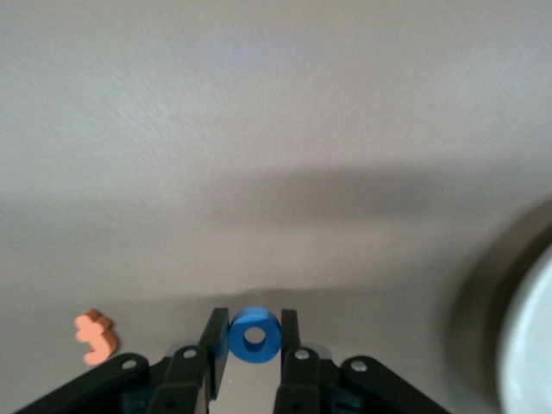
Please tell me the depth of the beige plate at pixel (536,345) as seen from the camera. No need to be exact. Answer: 19 cm
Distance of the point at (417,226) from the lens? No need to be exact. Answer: 18 cm
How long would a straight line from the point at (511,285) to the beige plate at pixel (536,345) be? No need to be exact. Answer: 4 cm
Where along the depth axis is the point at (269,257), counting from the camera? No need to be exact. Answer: 19 cm
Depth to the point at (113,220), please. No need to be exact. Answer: 19 cm
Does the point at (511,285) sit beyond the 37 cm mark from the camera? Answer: No
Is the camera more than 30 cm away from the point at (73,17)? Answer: No
